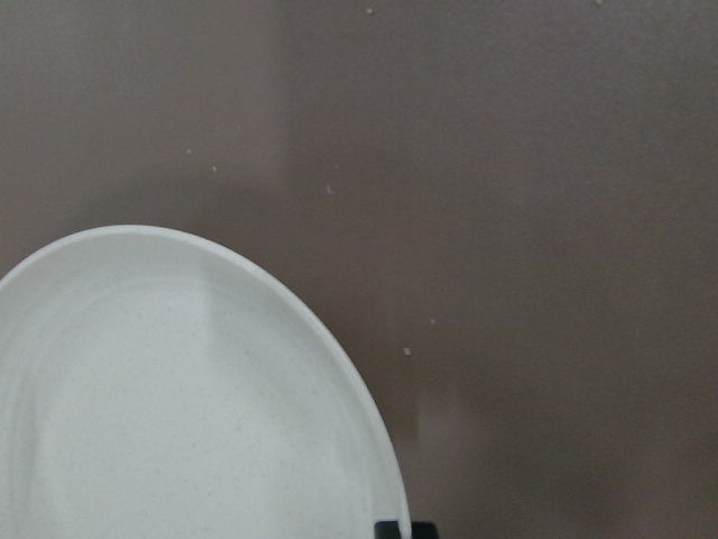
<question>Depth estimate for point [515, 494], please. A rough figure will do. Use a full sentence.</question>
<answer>Point [515, 494] sits 19 cm from the camera.</answer>
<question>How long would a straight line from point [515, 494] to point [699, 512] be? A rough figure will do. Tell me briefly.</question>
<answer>Straight-line distance, point [515, 494] to point [699, 512]: 6 cm.</answer>
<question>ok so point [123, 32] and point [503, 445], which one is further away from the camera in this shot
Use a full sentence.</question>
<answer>Comparing point [503, 445] and point [123, 32], the more distant object is point [123, 32].</answer>
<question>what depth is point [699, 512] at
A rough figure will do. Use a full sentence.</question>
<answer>From where the picture was taken, point [699, 512] is about 17 cm away.</answer>
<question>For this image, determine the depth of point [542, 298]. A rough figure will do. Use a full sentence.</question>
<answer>Point [542, 298] has a depth from the camera of 18 cm.</answer>
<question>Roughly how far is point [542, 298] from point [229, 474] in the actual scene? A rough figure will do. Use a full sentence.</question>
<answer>The vector from point [542, 298] to point [229, 474] has a length of 14 cm.</answer>
